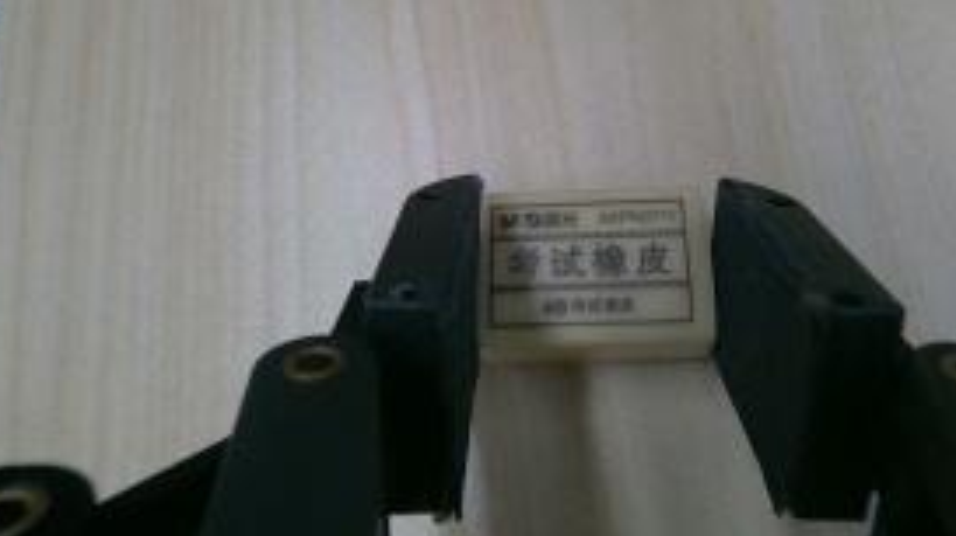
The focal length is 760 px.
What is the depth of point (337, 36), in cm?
13.8
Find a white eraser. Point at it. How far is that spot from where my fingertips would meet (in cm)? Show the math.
Where the fingertips would meet: at (581, 226), depth ~ 11.2 cm
White eraser: at (597, 257), depth ~ 10.6 cm
Forward = object depth - fingertip depth = 10.6 - 11.2 = -0.6 cm
Right of the fingertips ~ 0.2 cm
Down from the fingertips ~ 0.4 cm
Straight-line distance = sqrt(forward**2 + right**2 + down**2) = sqrt((-0.6)**2 + 0.2**2 + 0.4**2) = 0.7 cm
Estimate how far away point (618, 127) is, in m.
0.126
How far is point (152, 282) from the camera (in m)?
0.125
